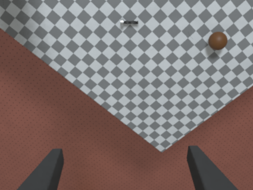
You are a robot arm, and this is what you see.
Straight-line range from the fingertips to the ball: 313 mm.
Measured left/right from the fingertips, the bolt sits 6 mm right.
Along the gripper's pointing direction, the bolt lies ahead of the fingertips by 296 mm.
